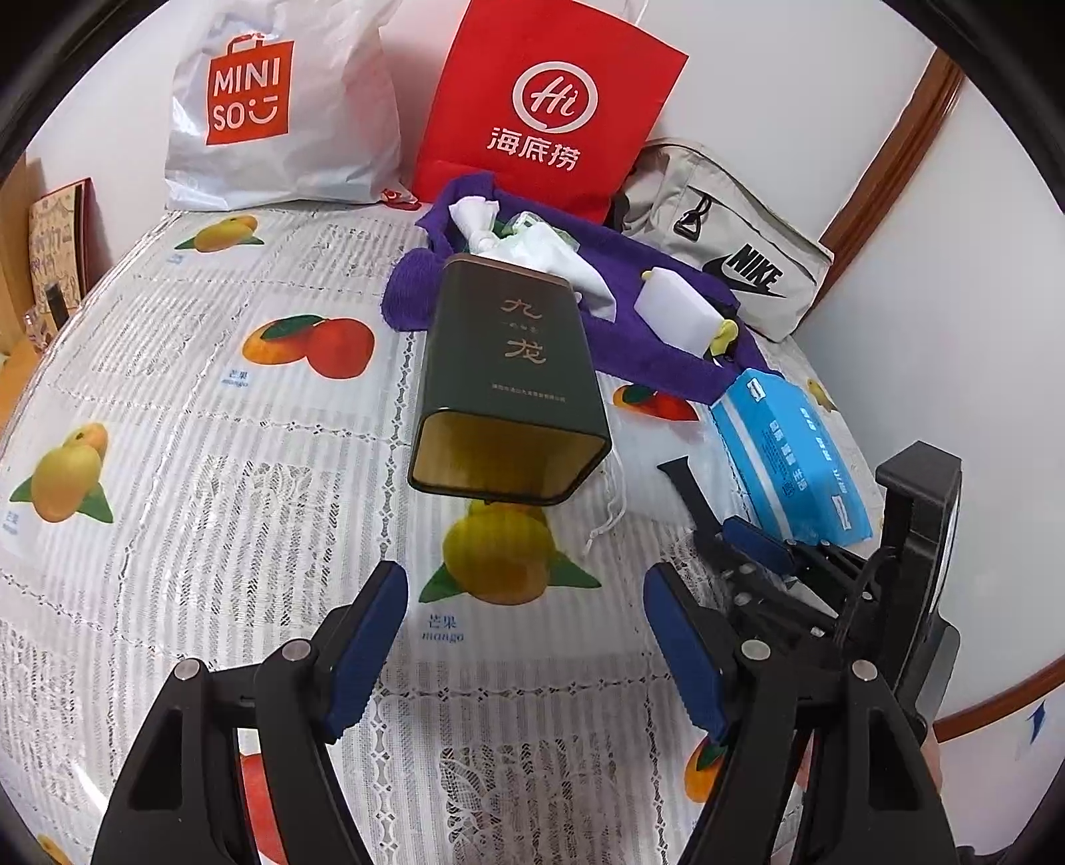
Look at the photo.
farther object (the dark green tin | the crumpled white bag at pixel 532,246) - the crumpled white bag
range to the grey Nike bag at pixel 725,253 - 41.1 centimeters
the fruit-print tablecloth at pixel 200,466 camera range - 15.2 centimeters
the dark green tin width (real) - 7.8 centimeters
